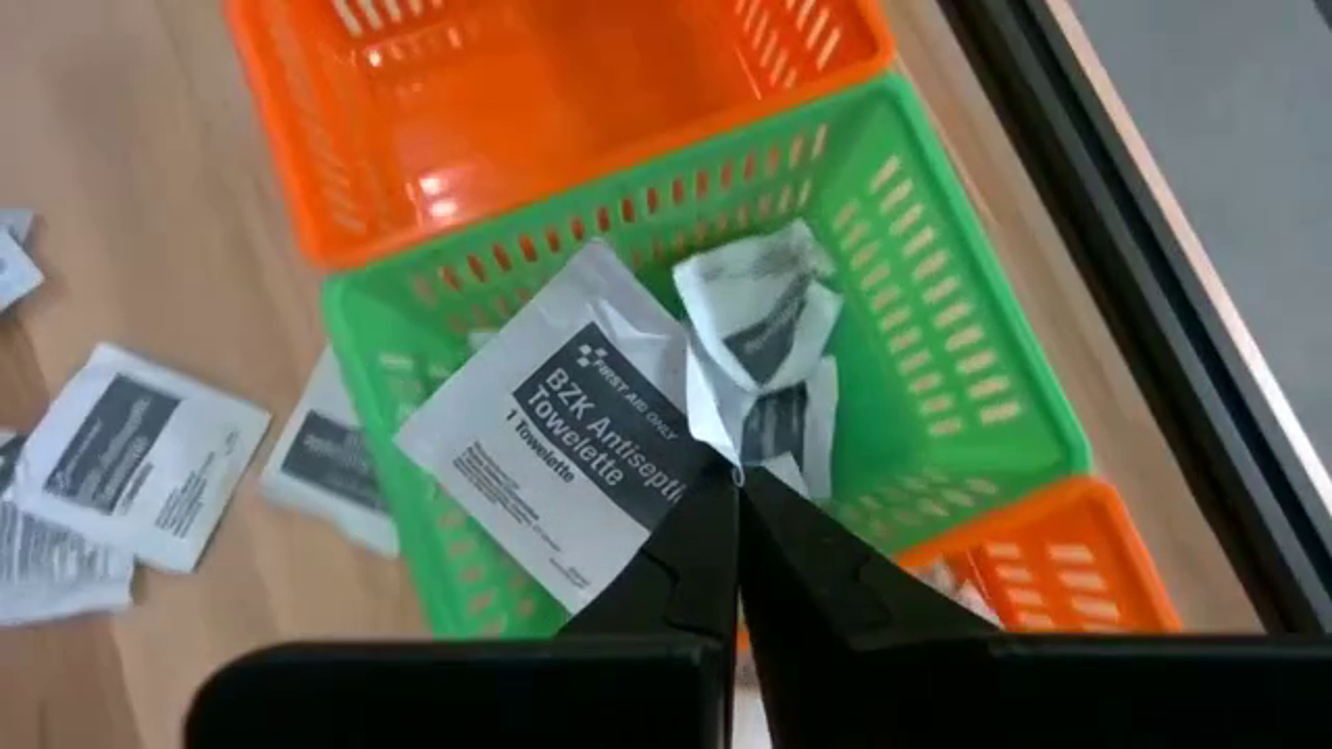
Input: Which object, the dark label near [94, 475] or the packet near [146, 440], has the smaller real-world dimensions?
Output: The dark label
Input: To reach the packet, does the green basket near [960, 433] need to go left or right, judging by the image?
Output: Left
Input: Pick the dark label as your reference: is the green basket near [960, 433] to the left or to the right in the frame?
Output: Right
